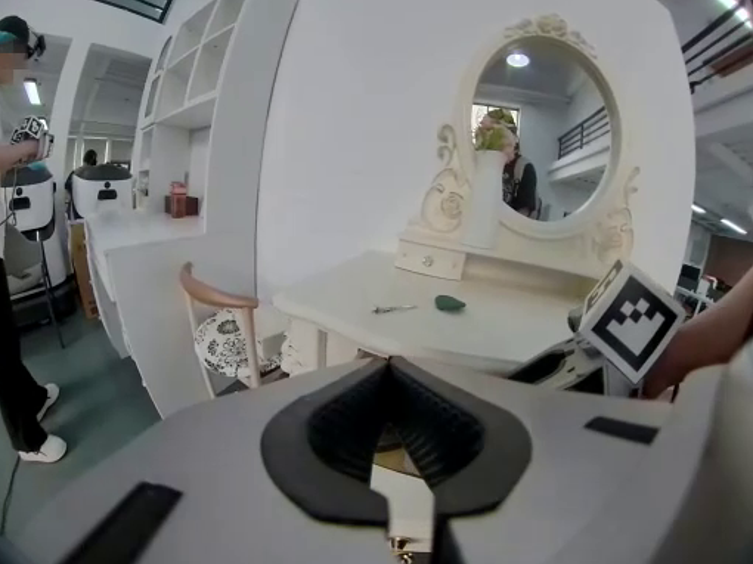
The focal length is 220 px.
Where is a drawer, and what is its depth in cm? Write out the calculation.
Location: (430, 260)
Edge pixels: (397, 255), (463, 267)
Span in the image = sqrt((463 - 397)**2 + (267 - 255)**2) = 67 px
Physical span ~ 16.8 cm
Depth = focal length * physical span / span in the image = 220 * 16.8 / 67 = 55.2 cm
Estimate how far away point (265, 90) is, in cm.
73.2
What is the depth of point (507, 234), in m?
0.581
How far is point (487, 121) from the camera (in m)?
0.454
